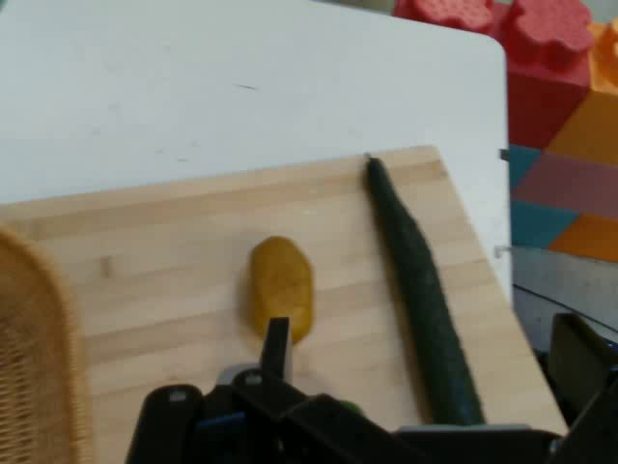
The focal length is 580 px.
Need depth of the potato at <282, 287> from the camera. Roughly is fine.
45 centimeters
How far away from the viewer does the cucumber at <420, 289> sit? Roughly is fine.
49 centimeters
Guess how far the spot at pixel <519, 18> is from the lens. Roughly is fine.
82 centimeters
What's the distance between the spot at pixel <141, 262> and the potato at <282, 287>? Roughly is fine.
14 centimeters
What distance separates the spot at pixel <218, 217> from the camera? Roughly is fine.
54 centimeters
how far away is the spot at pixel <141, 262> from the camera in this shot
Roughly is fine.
51 centimeters
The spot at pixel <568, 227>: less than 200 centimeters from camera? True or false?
True
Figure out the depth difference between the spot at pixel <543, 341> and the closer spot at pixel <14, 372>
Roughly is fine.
71 centimeters
